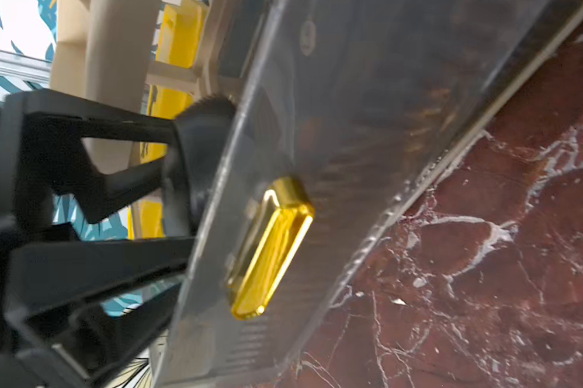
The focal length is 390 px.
How wide should I open the fingers to get around the gold handle? A rough figure will do.
~14 mm
Checking: how far is the gold handle from my camera right now? A rough figure will do.
~112 mm
